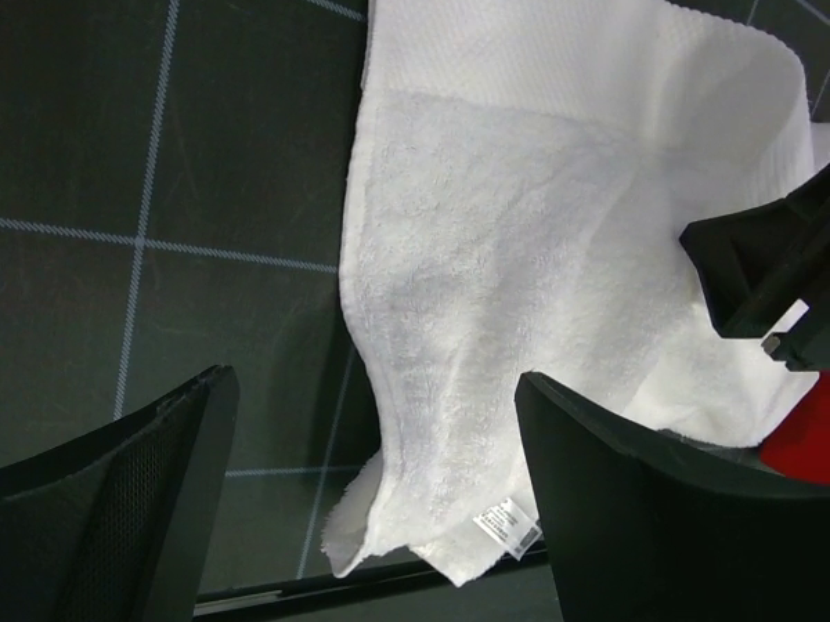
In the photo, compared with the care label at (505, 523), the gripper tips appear higher.
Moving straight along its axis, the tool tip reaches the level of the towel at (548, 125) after 17.9 cm.
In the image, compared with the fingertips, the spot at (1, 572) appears lower.
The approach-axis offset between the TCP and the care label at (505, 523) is 3.6 cm.
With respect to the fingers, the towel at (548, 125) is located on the right.
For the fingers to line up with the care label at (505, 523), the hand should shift 7.8 cm to the right.
